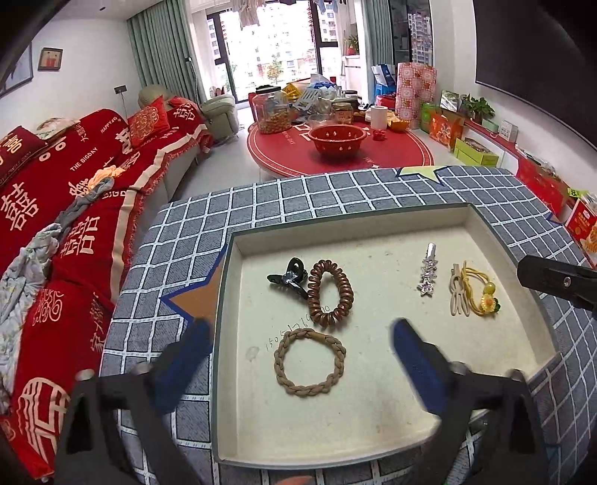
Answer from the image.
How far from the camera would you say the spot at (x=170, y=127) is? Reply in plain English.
The range from the camera to the spot at (x=170, y=127) is 56.4 in.
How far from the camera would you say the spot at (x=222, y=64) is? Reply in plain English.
The range from the camera to the spot at (x=222, y=64) is 117.7 in.
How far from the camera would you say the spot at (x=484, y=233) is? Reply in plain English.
The range from the camera to the spot at (x=484, y=233) is 8.2 in.
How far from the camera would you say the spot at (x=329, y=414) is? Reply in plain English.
The range from the camera to the spot at (x=329, y=414) is 5.4 in.
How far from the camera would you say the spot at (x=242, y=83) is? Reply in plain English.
The range from the camera to the spot at (x=242, y=83) is 132.1 in.
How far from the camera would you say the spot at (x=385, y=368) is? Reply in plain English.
The range from the camera to the spot at (x=385, y=368) is 6.0 in.
